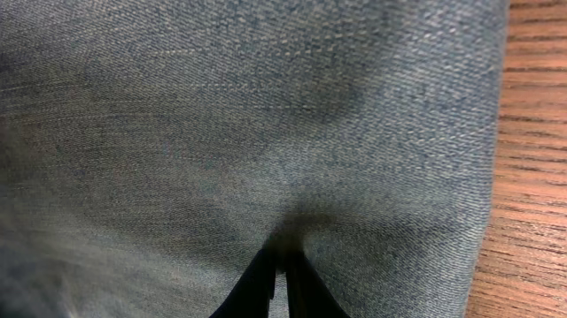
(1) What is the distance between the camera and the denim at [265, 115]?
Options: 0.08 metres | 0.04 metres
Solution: 0.08 metres
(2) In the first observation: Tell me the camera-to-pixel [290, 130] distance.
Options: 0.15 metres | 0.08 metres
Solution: 0.08 metres
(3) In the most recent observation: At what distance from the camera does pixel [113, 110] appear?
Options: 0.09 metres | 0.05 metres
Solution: 0.09 metres
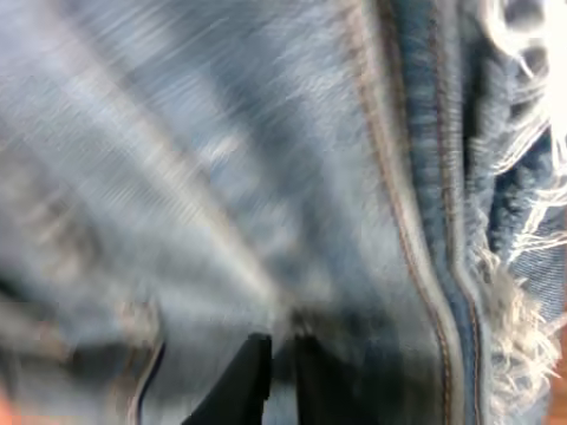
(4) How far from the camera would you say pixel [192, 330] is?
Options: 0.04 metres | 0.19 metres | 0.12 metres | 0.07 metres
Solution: 0.12 metres
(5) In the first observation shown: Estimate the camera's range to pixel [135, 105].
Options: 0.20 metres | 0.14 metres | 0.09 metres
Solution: 0.09 metres
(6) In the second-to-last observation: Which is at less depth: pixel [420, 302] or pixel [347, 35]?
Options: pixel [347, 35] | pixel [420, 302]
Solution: pixel [347, 35]
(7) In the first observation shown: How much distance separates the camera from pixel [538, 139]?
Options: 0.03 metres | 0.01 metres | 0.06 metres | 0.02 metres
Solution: 0.06 metres
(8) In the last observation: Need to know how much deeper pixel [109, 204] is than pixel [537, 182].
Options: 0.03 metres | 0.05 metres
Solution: 0.03 metres
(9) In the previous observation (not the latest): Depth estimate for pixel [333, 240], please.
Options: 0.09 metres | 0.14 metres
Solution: 0.09 metres
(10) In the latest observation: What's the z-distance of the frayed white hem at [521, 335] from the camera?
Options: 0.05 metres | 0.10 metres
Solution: 0.10 metres
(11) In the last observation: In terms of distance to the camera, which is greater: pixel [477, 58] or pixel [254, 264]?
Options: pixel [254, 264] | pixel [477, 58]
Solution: pixel [254, 264]
